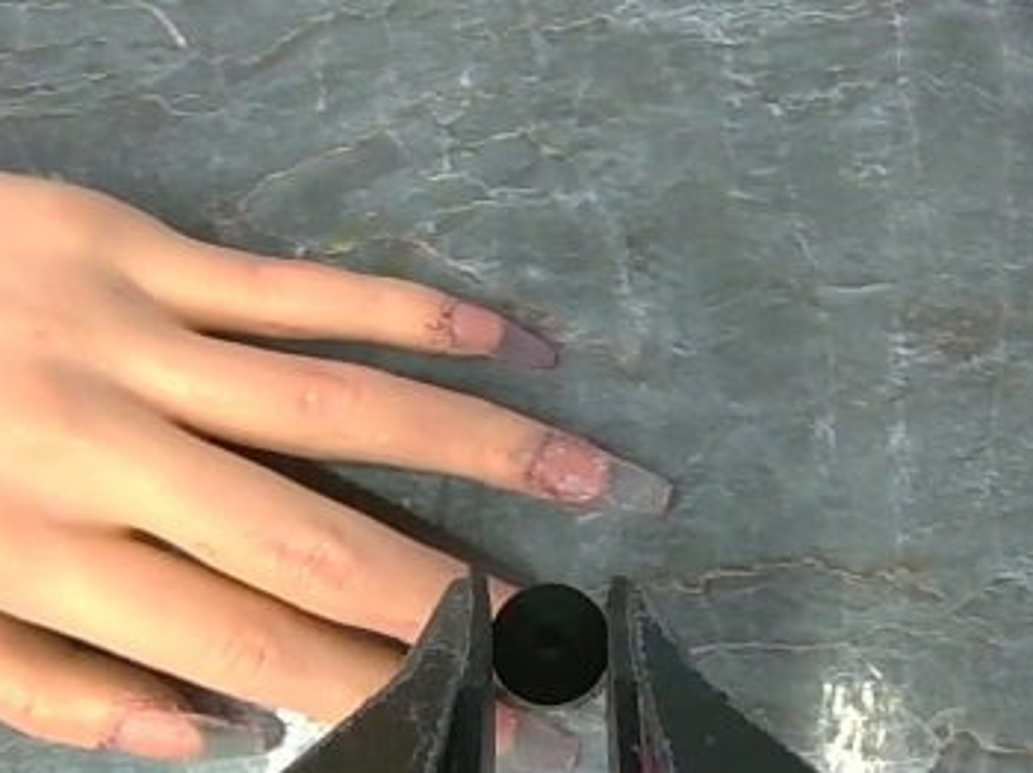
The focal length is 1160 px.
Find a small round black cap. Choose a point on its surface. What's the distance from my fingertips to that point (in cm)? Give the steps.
Where the fingertips would meet: at (558, 612), depth ≈ 14.9 cm
Small round black cap: at (550, 632), depth ≈ 13.6 cm
Forward = object depth - fingertip depth = 13.6 - 14.9 = -1.3 cm
Right of the fingertips ≈ -0.1 cm
Down from the fingertips ≈ 0.1 cm
Total distance = √(forward² + right² + down²) = √((-1.3)² + (-0.1)² + 0.1²) = 1.3 cm
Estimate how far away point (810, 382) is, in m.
0.198
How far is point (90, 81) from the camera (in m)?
0.222
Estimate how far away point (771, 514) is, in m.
0.197
